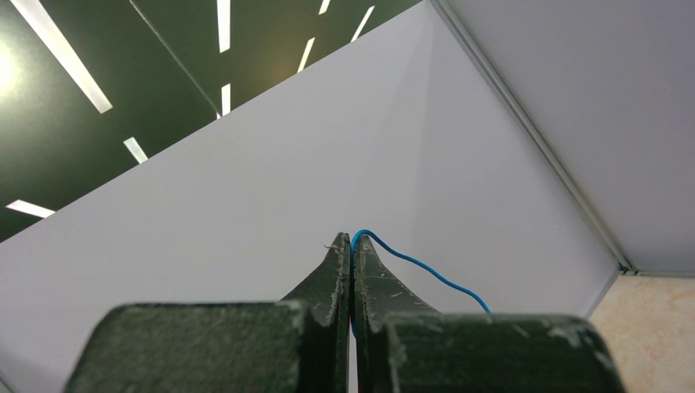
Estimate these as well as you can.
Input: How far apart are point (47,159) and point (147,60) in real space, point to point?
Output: about 0.82 m
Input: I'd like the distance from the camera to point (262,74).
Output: about 2.85 m
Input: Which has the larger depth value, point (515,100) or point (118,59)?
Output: point (118,59)
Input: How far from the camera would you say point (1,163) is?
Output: about 1.84 m
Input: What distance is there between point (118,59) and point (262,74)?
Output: about 1.13 m
